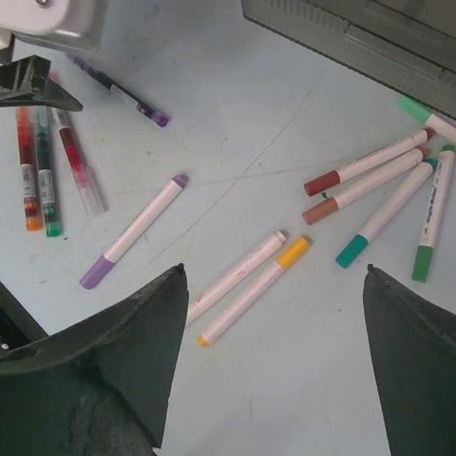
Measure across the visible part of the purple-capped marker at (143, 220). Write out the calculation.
Real size: about 12.5 cm
Edge pixels: (84, 286), (184, 175)
Size in the image = sqrt((184 - 84)^2 + (286 - 175)^2) = 149 px
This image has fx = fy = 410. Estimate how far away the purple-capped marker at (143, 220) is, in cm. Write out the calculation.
Depth = focal length * real size / size in the image = 410 * 12.5 / 149 = 34.4 cm
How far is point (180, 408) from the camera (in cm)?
33.3
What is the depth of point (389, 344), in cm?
11.4
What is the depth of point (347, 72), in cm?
37.5
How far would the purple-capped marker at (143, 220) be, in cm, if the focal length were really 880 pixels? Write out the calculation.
Depth = focal length * real size / size in the image = 880 * 12.5 / 149 = 73.8 cm
